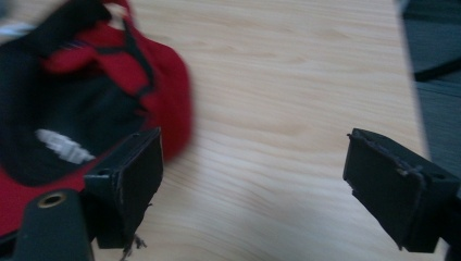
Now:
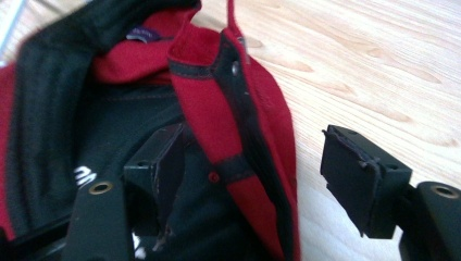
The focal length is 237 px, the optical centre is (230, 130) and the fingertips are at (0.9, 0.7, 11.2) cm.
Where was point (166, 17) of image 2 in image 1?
[91, 31]
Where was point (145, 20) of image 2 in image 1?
[75, 36]
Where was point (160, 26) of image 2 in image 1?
[87, 37]
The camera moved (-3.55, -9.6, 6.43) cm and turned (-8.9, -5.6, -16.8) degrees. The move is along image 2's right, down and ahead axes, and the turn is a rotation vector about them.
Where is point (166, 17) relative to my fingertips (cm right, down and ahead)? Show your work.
Same point in image 1: (91, 31)
Lens distortion: small
With the camera's turn undone = (91, 31) rotated by (8.9, 5.6, 16.8) degrees = (150, -45)
Disparity in y = -45 - 17 = -62 px
Pixels from centre = -45 - 130 = -175 px
Depth = (focal length * move down - pixels from centre * move ahead) / disparity = (237 * (-9.6) - (-175) * 6.43) / (-62) = (-2275.2 - (-1125.25)) / (-62) = -1149.95 / (-62) = 18.5 cm
Right of the camera = (x - centre x) * depth / focal length = (166 - 230) * 18.5 / 237 = -5.0 cm
Down from the camera = (y - centre y) * depth / focal length = (17 - 130) * 18.5 / 237 = -8.8 cm
From the fingertips = (right, down, depth) - fingertips = (-5.0, -8.8, 18.5) - (0.9, 0.7, 11.2) = (-5.9, -9.5, 7.3) cm
Would the fingertips close on that exact spot? no
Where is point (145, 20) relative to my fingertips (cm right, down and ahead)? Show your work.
Same point in image 1: (75, 36)
Lens distortion: small
With the camera's turn undone = (75, 36) rotated by (8.9, 5.6, 16.8) degrees = (133, -43)
Disparity in y = -43 - 20 = -63 px
Pixels from centre = -43 - 130 = -173 px
Depth = (focal length * move down - pixels from centre * move ahead) / disparity = (237 * (-9.6) - (-173) * 6.43) / (-63) = (-2275.2 - (-1112.39)) / (-63) = -1162.81 / (-63) = 18.5 cm
Right of the camera = (x - centre x) * depth / focal length = (145 - 230) * 18.5 / 237 = -6.6 cm
Down from the camera = (y - centre y) * depth / focal length = (20 - 130) * 18.5 / 237 = -8.6 cm
From the fingertips = (right, down, depth) - fingertips = (-6.6, -8.6, 18.5) - (0.9, 0.7, 11.2) = (-7.5, -9.3, 7.3) cm
Would the fingertips close on that exact spot? no
